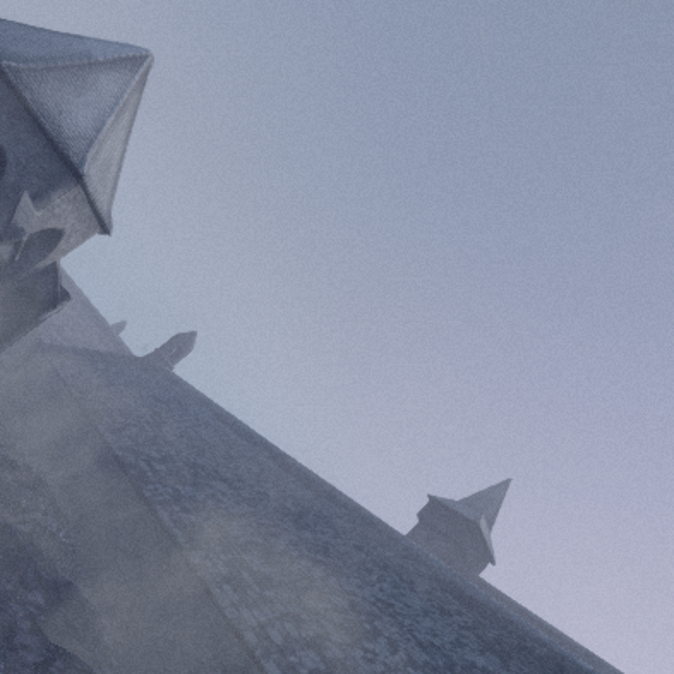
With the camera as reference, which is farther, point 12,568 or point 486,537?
point 486,537

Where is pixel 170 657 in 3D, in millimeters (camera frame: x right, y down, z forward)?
(-4273, 8225, 12713)

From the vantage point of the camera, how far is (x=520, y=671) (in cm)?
1349

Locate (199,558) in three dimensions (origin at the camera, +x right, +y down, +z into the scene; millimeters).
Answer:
(-4125, 6654, 15343)

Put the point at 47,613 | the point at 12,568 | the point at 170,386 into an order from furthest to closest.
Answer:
1. the point at 170,386
2. the point at 12,568
3. the point at 47,613

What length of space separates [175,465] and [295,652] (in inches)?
484

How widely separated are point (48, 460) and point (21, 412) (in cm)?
557

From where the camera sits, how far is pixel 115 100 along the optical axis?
17.0m

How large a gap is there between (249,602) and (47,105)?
46.1 feet

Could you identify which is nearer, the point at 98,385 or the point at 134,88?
the point at 134,88

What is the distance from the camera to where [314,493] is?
78.5 feet

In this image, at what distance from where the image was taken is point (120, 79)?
17.3m

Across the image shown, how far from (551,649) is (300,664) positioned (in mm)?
7949

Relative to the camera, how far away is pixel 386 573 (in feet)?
56.8

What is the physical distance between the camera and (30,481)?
17656mm

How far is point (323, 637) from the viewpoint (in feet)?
42.4

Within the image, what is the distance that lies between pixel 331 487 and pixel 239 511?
6.34 m

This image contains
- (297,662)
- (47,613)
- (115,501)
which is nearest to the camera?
(47,613)

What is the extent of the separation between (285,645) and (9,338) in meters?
12.0

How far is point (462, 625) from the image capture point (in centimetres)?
1513

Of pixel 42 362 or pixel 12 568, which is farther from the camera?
pixel 42 362

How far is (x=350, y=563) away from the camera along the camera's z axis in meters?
17.4

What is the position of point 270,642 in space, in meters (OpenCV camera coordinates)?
(-1.63, 7.41, 12.22)
